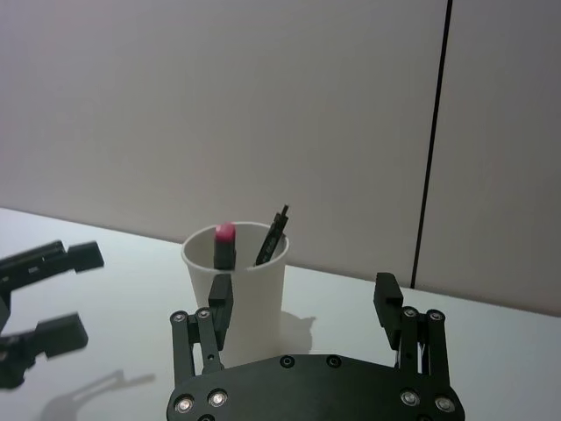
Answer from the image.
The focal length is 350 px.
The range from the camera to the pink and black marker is twenty-four centimetres.
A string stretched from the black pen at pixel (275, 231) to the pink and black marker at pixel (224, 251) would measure seven centimetres.
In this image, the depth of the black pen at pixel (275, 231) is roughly thirty centimetres.
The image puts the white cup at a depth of twenty-eight centimetres.
